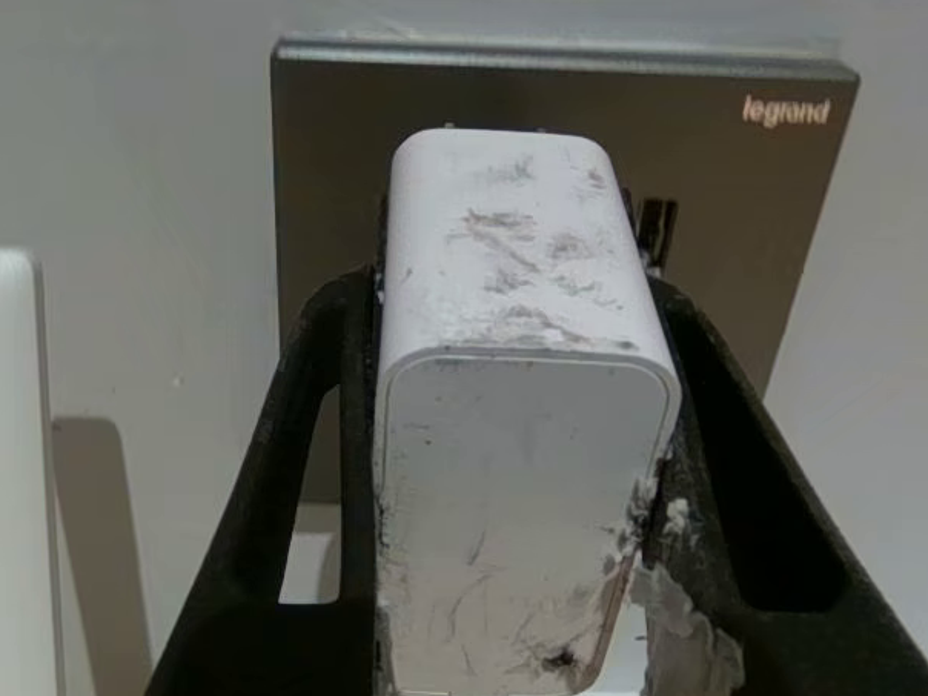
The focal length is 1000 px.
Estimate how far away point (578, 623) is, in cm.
12.0
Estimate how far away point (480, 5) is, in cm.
15.1
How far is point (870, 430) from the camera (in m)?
0.196
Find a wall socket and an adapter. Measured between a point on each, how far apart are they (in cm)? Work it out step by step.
Wall socket: at (750, 182), depth ≈ 15.9 cm
Adapter: at (520, 429), depth ≈ 10.2 cm
Difference across the image ≈ 5.5 cm
Depth difference = 15.9 - 10.2 = 5.7 cm
Distance = √(difference across the image² + depth difference²) = √(5.5² + 5.7²) = 7.9 cm
